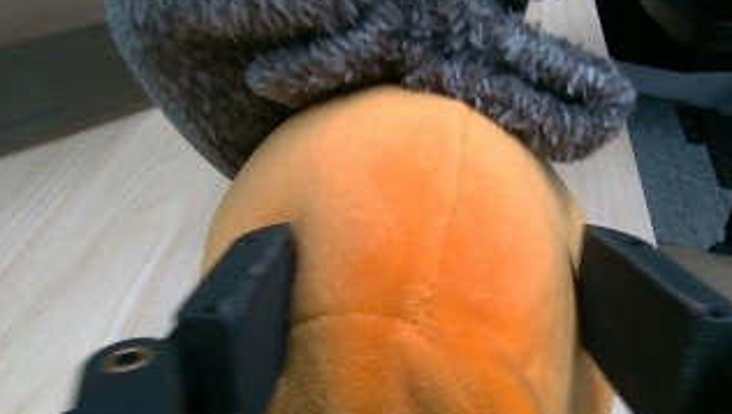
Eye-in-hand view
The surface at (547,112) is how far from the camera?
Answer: Approx. 4.3 in.
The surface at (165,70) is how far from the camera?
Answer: Approx. 4.8 in.
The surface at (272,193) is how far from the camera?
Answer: Approx. 3.9 in.
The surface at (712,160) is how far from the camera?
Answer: Approx. 48.3 in.
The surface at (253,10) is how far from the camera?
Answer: Approx. 4.3 in.
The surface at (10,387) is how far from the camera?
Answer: Approx. 7.4 in.
